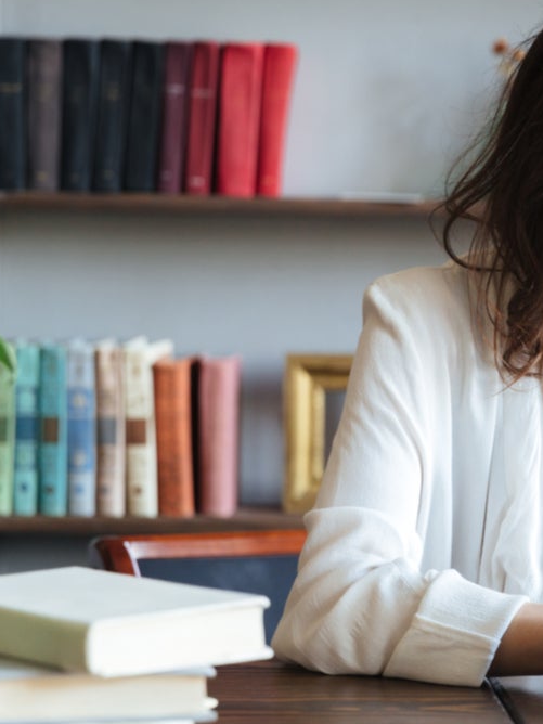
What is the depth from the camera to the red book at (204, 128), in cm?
260.4
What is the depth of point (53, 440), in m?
2.574
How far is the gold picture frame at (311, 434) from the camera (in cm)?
266.2
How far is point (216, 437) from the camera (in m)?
2.633
